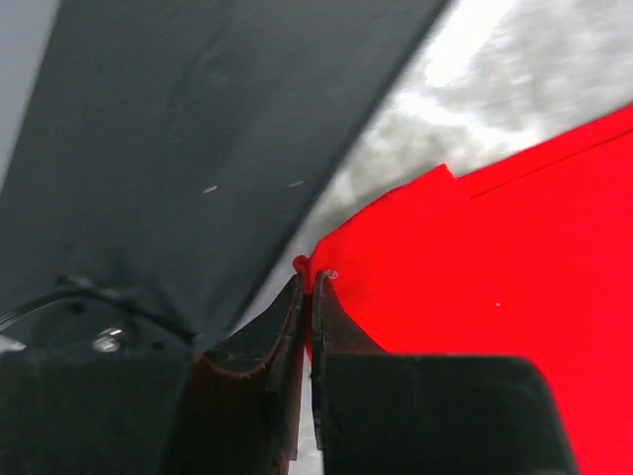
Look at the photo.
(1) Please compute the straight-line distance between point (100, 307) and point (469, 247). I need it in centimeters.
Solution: The real-world distance between point (100, 307) and point (469, 247) is approximately 17.5 cm.
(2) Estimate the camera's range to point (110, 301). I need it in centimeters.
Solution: The range from the camera to point (110, 301) is 18.7 cm.
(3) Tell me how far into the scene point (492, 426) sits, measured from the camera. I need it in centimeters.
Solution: Point (492, 426) appears at a camera distance of 3.0 cm.
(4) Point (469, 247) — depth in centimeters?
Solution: From the lens, point (469, 247) is about 17.6 cm away.
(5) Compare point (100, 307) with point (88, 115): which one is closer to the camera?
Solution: In the depth comparison of point (100, 307) and point (88, 115), the closer one is point (88, 115).
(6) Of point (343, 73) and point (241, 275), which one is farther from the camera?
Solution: Between point (241, 275) and point (343, 73), the one lying at greater depth is point (241, 275).
